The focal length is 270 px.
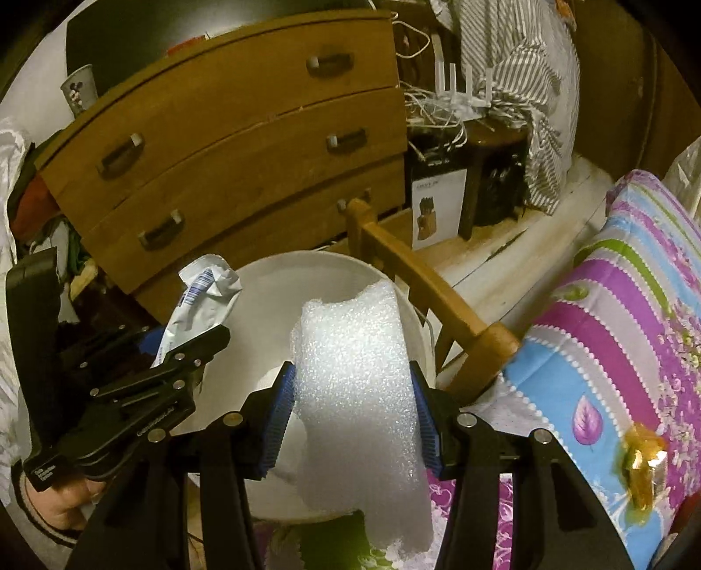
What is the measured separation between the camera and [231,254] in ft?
1.875

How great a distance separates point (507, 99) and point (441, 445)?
1125 millimetres

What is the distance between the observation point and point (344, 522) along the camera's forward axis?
0.153 metres

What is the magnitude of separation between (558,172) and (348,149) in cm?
106.1

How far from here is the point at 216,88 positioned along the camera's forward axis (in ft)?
1.024

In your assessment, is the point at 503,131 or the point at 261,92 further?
the point at 503,131

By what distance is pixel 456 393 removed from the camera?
23.4cm

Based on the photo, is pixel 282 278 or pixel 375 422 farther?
pixel 282 278

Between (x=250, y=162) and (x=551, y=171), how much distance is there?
1.187 metres

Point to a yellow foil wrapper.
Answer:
(644,465)

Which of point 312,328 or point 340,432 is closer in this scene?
point 340,432

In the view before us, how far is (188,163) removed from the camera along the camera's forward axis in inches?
14.83

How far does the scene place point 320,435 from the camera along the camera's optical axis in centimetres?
9.9

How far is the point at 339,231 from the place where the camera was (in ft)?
2.318

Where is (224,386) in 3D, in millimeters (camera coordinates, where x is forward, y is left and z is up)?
(288, 151, -104)

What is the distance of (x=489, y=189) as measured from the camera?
81.7cm

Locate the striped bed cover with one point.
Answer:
(622, 307)

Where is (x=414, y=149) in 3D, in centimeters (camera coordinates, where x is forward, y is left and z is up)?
(65.0, -18.0, 41.9)

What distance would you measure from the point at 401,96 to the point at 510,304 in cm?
70.7
